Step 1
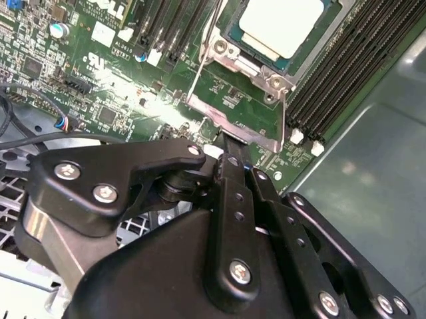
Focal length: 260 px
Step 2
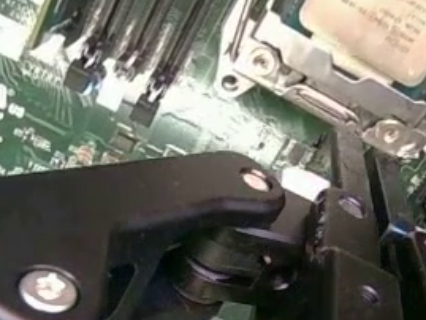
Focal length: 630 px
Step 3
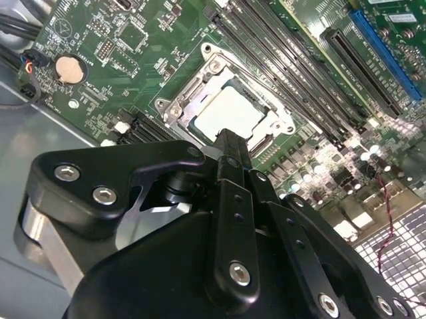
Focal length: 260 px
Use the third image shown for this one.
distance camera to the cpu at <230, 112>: 20.9 centimetres
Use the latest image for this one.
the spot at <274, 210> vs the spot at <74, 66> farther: the spot at <74, 66>
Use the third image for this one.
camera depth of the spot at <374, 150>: 22.7 centimetres
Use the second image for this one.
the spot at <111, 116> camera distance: 21.4 centimetres
